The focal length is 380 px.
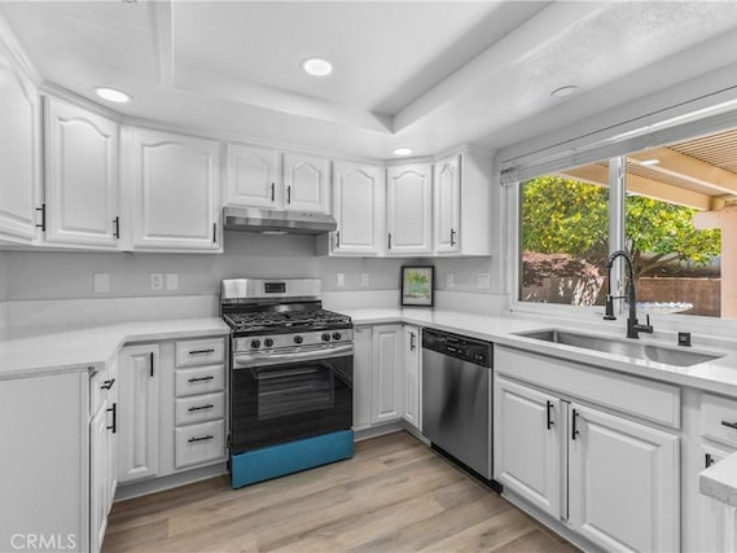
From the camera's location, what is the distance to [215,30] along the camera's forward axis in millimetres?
1802

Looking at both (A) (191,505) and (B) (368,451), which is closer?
(A) (191,505)

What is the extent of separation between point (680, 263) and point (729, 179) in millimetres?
459

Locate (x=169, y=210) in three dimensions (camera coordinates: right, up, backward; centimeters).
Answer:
(-130, 43, -246)

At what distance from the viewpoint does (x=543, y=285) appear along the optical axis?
2.79 m

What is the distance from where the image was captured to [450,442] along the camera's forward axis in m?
2.49

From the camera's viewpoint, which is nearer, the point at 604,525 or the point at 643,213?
the point at 604,525

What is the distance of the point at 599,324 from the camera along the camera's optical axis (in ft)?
7.53

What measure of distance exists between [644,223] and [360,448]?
2.32 metres

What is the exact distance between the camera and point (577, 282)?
2.57 metres

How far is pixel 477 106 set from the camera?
2199mm

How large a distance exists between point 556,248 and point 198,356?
2.48 metres

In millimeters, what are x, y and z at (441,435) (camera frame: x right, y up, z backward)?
(485, -1069, -2569)

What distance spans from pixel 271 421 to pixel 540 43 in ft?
7.85

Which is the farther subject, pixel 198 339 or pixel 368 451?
pixel 368 451

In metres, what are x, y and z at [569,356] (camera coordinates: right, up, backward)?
(0.90, -0.36, -1.73)

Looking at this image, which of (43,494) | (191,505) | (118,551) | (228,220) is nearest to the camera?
(43,494)

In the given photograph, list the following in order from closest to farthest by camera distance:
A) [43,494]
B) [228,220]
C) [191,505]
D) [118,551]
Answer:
[43,494], [118,551], [191,505], [228,220]

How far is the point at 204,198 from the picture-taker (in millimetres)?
2570

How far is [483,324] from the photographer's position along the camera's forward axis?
2531 mm

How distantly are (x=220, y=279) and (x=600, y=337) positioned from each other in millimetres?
2538

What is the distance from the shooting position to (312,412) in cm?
246

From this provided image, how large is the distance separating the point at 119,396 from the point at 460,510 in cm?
192
